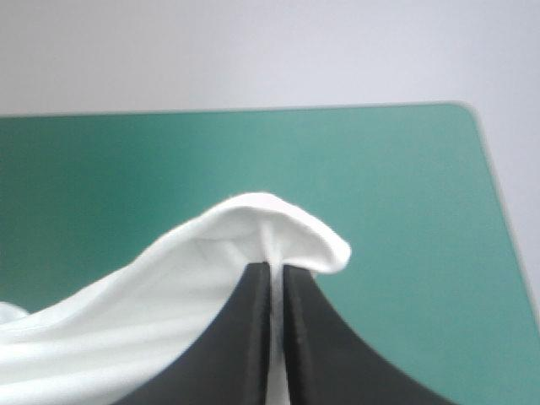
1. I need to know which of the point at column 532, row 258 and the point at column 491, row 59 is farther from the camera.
the point at column 491, row 59
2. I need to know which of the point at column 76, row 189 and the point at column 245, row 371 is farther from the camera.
the point at column 76, row 189
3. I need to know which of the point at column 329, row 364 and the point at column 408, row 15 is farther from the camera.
the point at column 408, row 15
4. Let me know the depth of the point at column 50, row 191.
57.7 cm
